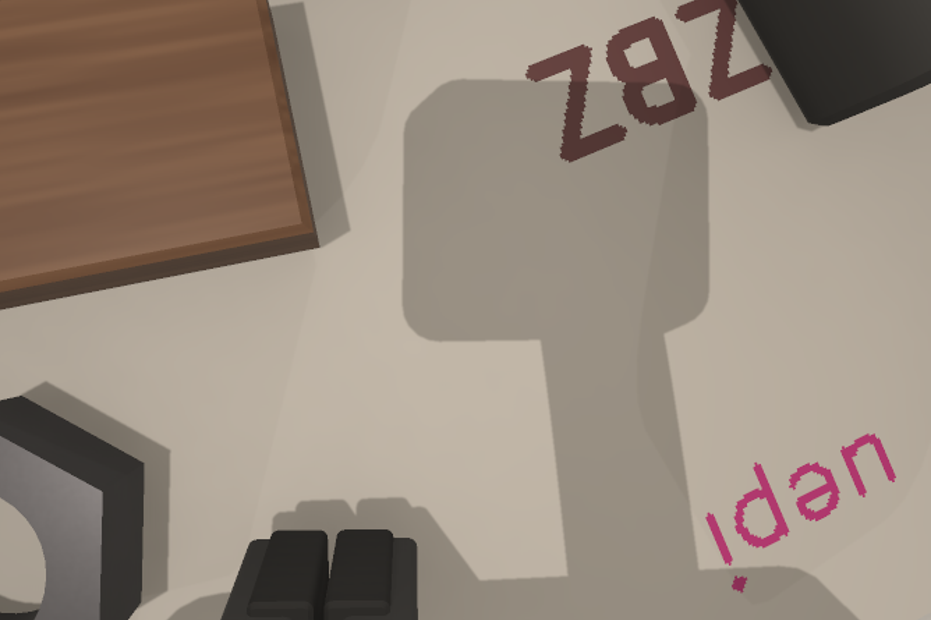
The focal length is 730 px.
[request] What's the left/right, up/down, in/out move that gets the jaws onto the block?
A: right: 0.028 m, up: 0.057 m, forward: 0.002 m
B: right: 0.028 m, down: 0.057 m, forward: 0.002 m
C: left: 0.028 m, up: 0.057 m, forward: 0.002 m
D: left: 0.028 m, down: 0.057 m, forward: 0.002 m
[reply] C
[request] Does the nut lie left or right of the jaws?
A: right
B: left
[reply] B
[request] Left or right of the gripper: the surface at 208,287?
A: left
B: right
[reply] A
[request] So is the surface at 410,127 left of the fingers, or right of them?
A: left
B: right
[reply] B
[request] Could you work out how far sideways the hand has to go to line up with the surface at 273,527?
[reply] left: 0.009 m
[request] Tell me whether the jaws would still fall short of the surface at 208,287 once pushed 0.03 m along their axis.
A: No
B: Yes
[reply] A
